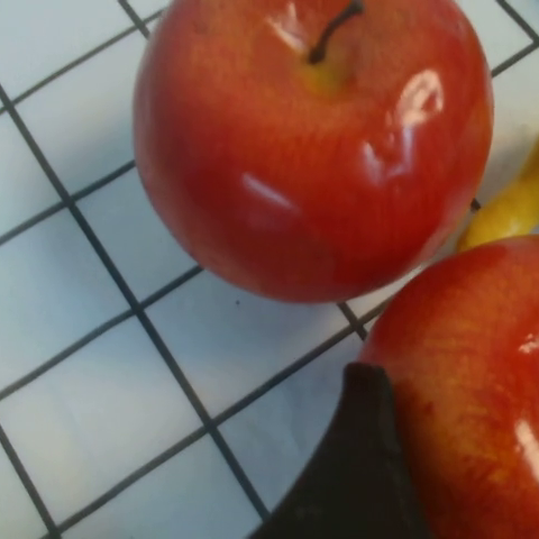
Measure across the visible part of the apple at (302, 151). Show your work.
Actual span ≈ 7.4 cm
Edges: (135, 151), (487, 151)
Span in the image = 487 - 135 = 352 px
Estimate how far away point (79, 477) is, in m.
0.179
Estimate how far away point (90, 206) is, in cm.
19.8
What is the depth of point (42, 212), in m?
0.199
